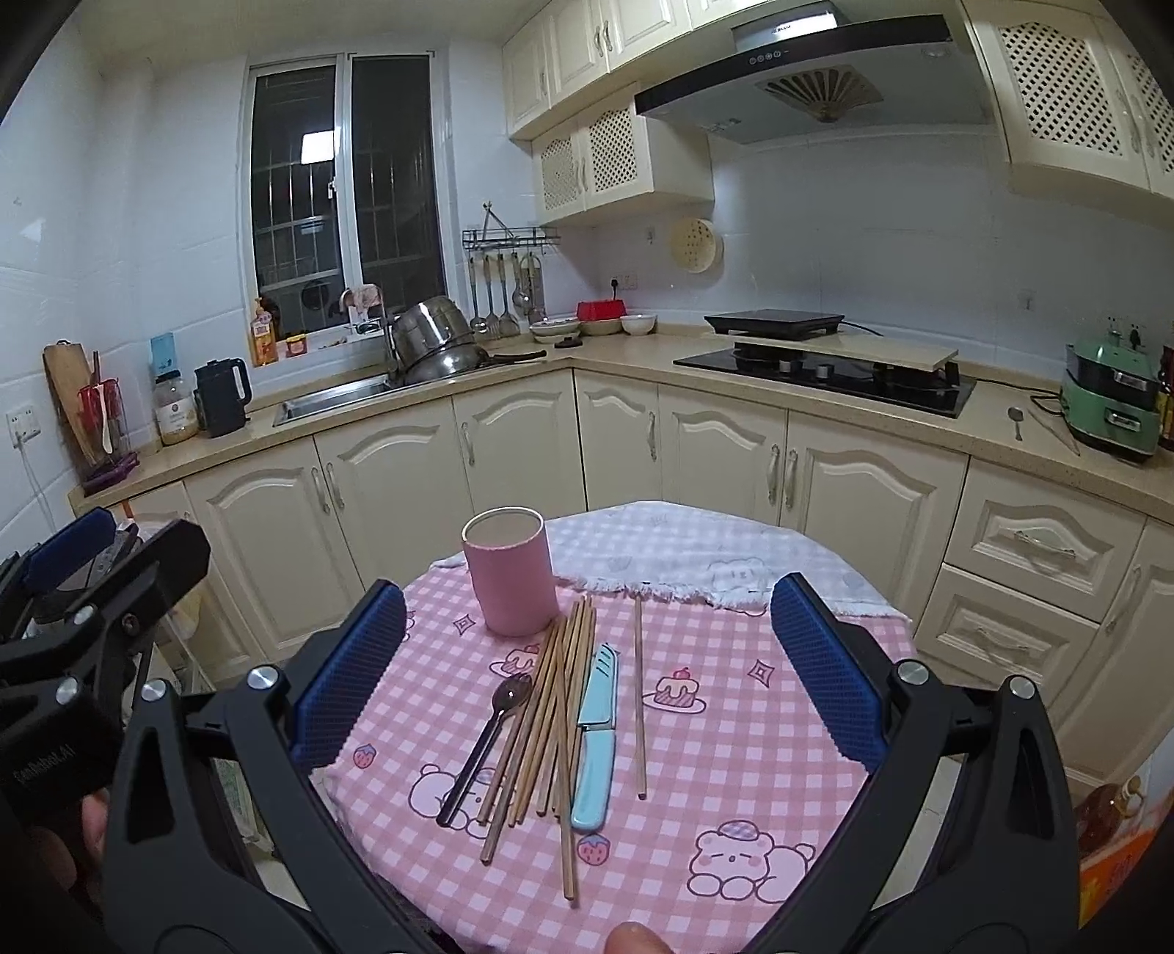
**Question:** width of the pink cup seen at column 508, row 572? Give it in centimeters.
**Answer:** 7.9 centimeters

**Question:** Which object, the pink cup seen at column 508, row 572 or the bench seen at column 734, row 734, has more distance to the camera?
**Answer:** the pink cup

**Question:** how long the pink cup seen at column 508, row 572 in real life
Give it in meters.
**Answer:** 0.136 meters

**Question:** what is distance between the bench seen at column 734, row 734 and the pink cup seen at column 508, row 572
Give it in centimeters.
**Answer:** 24.2 centimeters

